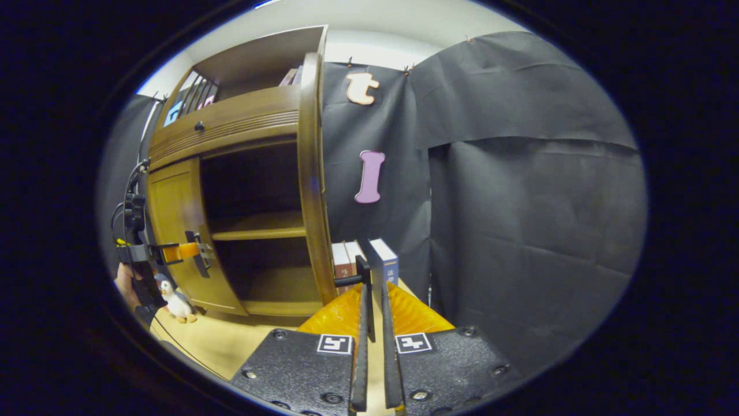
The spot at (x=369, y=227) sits 1.08 meters from the camera.
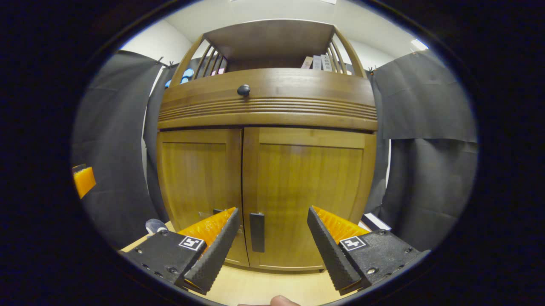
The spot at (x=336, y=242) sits 0.07 meters from the camera.
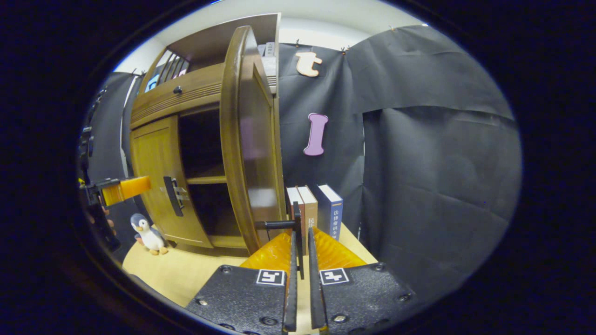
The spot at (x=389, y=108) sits 0.60 meters from the camera.
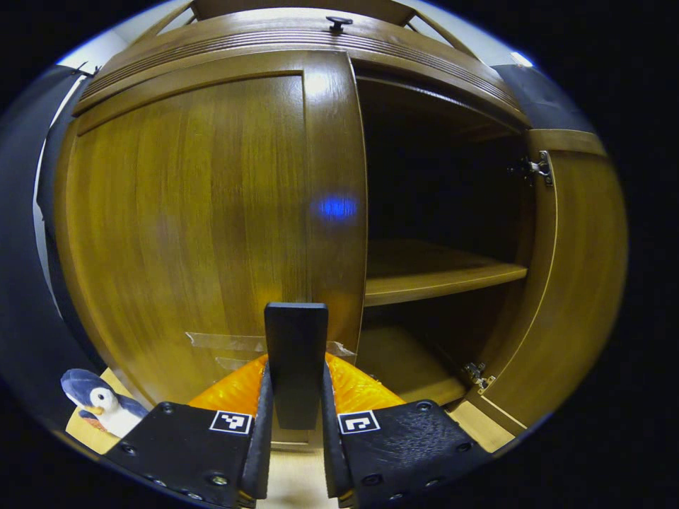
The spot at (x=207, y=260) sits 0.12 meters from the camera.
